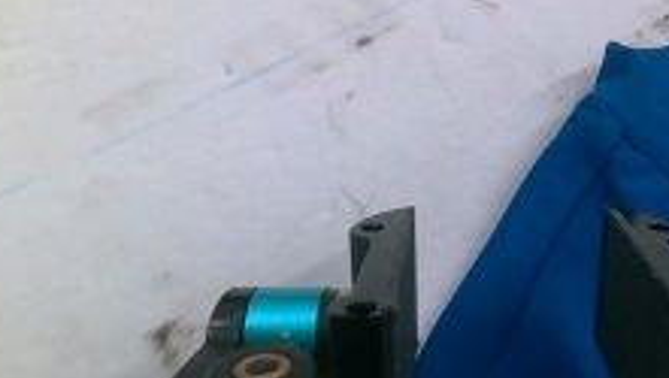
Q1. Would you say the point at (358,358) or the point at (174,16) is farther from the camera?
A1. point at (174,16)

Q2. Say the depth of the point at (667,201). I need it in cm. No need to be exact. Just the number.
A2. 12

Q3. which is nearer, the point at (261,340) or the point at (555,146)
A3. point at (261,340)

Q4. Taking depth into account, what's the distance between the point at (555,146) and the point at (261,340) in cm? No need to be exact. Just the number.
A4. 7

